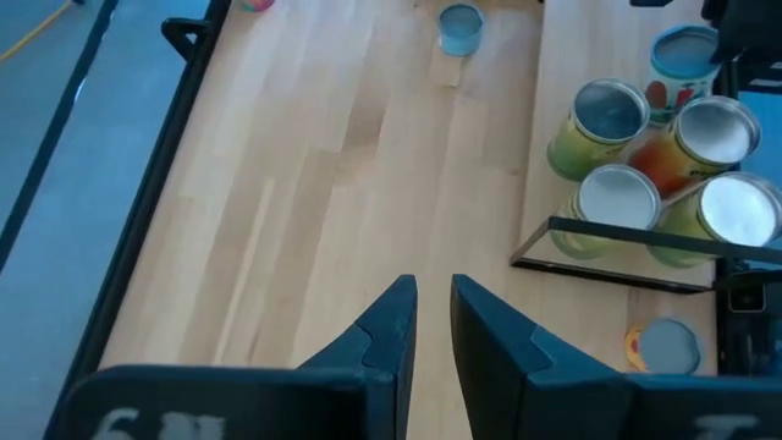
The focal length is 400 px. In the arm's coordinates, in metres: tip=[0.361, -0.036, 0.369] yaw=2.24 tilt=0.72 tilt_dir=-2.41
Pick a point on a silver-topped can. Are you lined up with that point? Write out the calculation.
Silver-topped can: pixel (615, 199)
Where the gripper would land, going straight down: (422, 358)
Gap right in the image ≈ 0.174 m
Gap up in the image ≈ 0.125 m
Image right, in the arm's axes = (cos(yaw), sin(yaw)) = (cos(2.24), sin(2.24)) = (-0.620, 0.784)
Image up, in the arm's axes = (-sin(yaw), cos(yaw)) = (-0.784, -0.620)
Move = gap right · image right + gap up · image up = 0.174 · (-0.620, 0.784) + 0.125 · (-0.784, -0.620) = (-0.206, 0.059) m
New position = tip + move = (0.361, -0.036) + (-0.206, 0.059) = (0.155, 0.023) m
Length of the move = √((-0.206)² + 0.059²) = 0.214 m
Lined up (within 0.02 m)? 0.214 ≥ 0.02, so no
